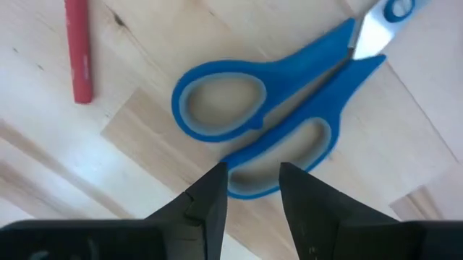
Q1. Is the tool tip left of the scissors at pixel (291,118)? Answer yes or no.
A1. Yes

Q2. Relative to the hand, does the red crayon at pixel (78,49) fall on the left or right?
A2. Left

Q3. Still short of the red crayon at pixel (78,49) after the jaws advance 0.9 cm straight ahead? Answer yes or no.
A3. Yes

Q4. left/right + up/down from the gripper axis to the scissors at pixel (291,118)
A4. 1.9 cm right, 2.1 cm up

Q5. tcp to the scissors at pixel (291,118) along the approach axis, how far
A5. 1.6 cm

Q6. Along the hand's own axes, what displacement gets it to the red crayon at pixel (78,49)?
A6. 8.3 cm left, 5.3 cm up, 2.0 cm forward

